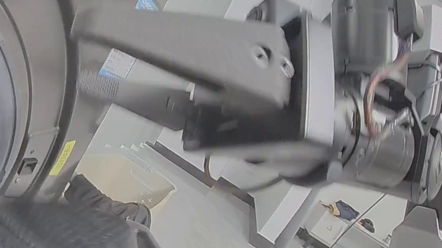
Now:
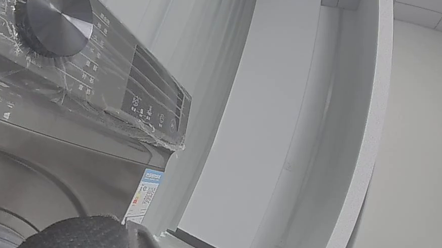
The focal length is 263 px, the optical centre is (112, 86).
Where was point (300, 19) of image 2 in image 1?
out of view
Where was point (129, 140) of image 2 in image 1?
out of view
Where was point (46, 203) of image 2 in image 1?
out of view
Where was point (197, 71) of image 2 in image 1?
out of view
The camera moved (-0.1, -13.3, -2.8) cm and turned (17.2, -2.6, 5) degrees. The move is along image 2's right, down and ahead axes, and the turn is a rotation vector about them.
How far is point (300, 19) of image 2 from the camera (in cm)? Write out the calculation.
Same point in image 1: out of view, so can't triangulate
Depth ≈ 240.5 cm
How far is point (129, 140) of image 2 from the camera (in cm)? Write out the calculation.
Same point in image 1: out of view, so can't triangulate
Depth ≈ 28.9 cm
